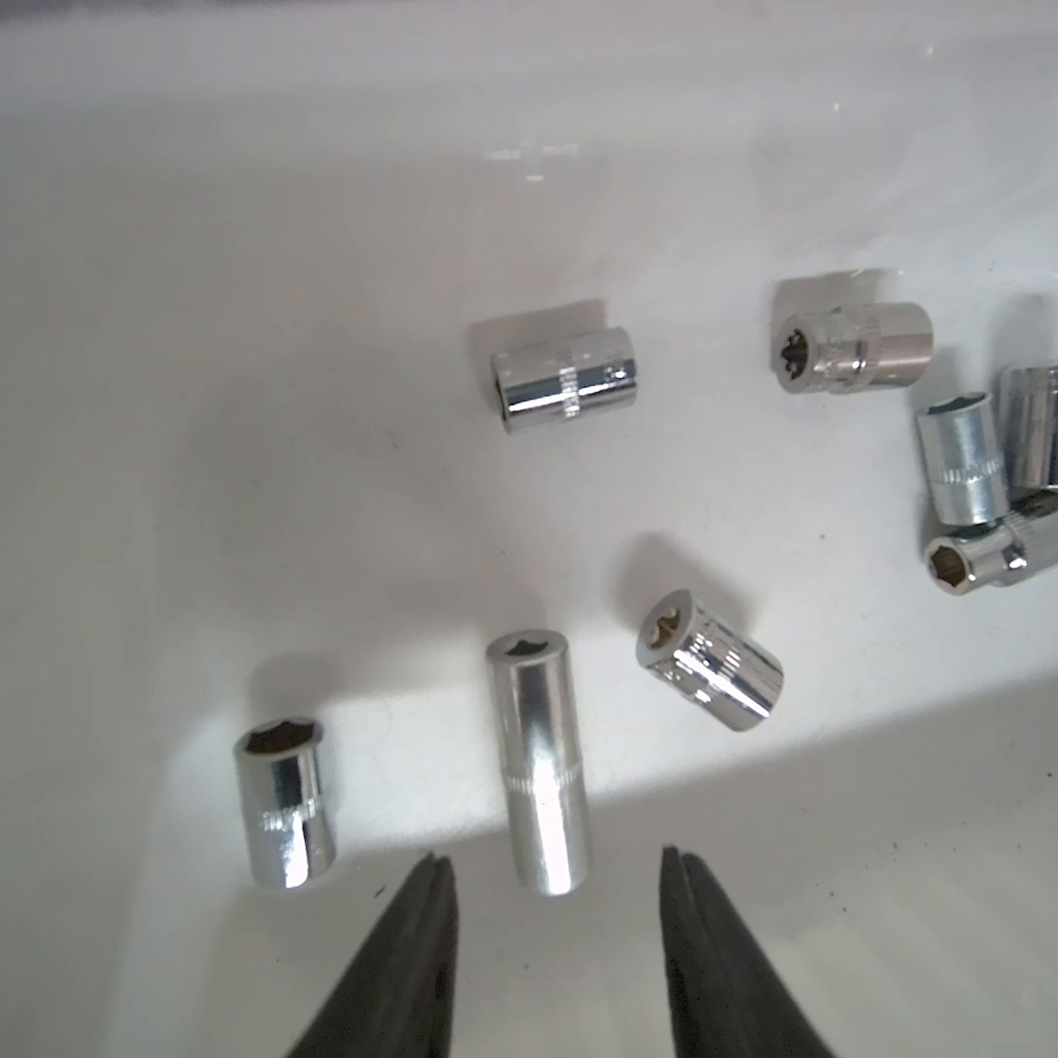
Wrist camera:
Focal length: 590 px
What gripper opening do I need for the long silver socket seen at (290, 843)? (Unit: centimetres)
1.4 centimetres
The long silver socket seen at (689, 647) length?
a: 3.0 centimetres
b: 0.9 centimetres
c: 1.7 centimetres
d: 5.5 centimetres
a
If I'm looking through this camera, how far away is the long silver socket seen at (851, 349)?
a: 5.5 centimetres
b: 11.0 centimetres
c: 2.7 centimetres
b
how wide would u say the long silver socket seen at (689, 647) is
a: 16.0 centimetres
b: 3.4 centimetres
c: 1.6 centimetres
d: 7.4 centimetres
c
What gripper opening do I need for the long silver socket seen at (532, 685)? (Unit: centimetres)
1.6 centimetres
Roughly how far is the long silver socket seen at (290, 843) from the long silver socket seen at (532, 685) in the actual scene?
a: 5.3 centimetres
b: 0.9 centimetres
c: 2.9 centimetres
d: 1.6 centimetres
a
